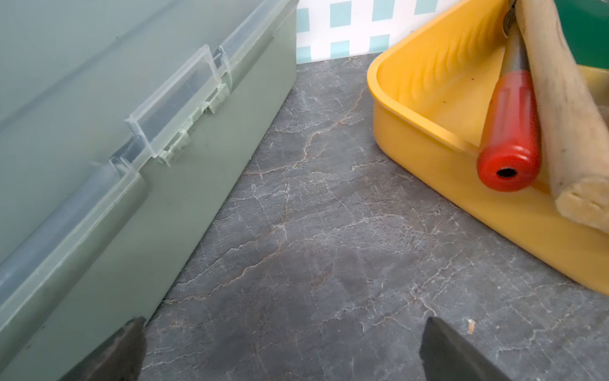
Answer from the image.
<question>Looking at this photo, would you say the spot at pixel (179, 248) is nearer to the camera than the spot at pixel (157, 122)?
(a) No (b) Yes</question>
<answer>a</answer>
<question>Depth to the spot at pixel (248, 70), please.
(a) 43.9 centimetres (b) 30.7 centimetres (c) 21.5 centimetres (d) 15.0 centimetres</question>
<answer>c</answer>
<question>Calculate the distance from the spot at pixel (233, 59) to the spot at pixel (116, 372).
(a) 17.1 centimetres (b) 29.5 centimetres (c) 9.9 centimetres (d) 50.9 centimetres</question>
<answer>a</answer>
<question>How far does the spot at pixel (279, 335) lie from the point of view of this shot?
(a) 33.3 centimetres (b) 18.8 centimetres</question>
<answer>b</answer>
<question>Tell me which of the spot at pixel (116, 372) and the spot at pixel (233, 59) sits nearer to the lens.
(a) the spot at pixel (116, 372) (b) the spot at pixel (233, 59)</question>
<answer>a</answer>
